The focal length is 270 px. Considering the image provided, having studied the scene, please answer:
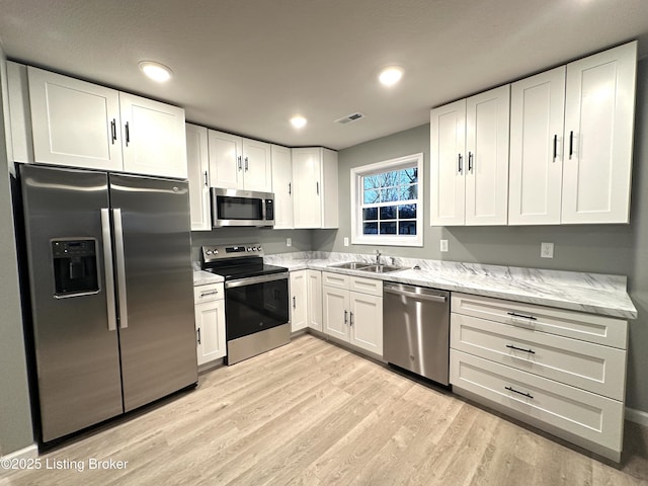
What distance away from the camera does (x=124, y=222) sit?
6.43 feet

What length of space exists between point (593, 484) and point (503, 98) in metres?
2.52

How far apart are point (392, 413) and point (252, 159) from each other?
2.99 m

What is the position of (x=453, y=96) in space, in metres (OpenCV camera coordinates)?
(1.11, -1.26, 2.30)

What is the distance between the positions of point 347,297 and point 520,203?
1.84 m

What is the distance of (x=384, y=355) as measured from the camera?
2.70 m

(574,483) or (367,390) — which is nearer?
(574,483)

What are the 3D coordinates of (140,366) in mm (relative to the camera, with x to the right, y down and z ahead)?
(-1416, 948, 2062)

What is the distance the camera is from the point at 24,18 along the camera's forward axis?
137 cm

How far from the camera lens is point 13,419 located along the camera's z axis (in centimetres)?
161

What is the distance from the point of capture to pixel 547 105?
1913 millimetres

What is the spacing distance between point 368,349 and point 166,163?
8.67 ft

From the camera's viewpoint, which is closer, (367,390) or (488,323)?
(488,323)

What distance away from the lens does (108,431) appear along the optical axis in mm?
1911

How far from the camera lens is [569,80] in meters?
1.82

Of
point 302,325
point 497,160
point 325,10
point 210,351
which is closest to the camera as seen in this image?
point 325,10

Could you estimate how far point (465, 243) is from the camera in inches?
105

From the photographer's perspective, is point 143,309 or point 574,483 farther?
point 143,309

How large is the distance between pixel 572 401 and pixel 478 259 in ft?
4.02

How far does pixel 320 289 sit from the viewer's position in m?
3.37

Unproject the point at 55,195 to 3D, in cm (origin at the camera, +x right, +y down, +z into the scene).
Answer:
(-172, -30, 171)

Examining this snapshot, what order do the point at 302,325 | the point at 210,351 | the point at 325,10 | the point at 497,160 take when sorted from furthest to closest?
the point at 302,325 → the point at 210,351 → the point at 497,160 → the point at 325,10

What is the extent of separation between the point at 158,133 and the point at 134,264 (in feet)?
3.65
